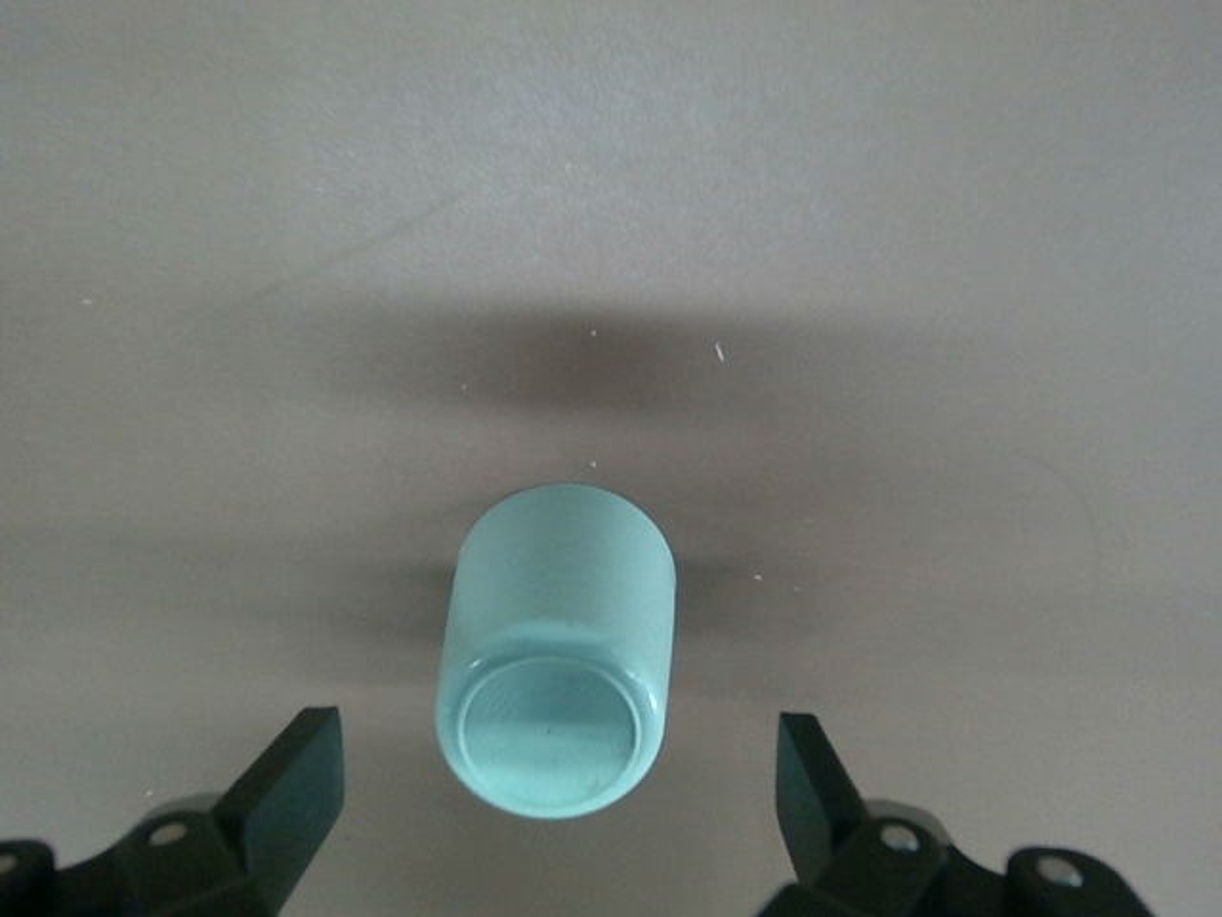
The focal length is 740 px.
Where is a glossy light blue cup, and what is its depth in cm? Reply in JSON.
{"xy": [554, 686], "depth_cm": 17.5}
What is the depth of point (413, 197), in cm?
22.2
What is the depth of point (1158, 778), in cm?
28.5
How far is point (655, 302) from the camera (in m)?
0.232
